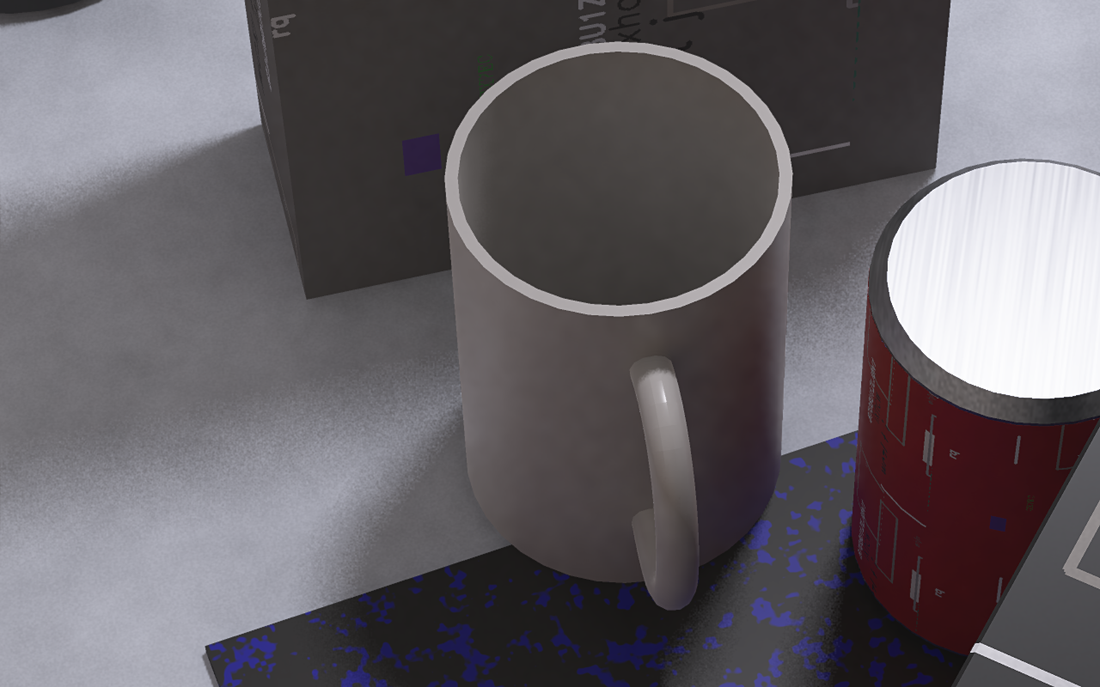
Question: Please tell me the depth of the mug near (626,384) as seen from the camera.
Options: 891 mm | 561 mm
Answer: 891 mm

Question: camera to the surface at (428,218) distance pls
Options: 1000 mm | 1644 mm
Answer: 1000 mm

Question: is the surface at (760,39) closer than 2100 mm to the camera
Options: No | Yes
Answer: Yes

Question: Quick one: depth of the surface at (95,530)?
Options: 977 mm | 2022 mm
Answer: 977 mm

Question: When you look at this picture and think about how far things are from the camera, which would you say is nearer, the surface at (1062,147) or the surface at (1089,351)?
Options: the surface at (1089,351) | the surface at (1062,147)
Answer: the surface at (1089,351)

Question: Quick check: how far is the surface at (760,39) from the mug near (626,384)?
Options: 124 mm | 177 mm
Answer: 124 mm

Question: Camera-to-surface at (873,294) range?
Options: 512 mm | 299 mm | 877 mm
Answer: 877 mm

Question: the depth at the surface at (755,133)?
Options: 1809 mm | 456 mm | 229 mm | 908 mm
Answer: 908 mm

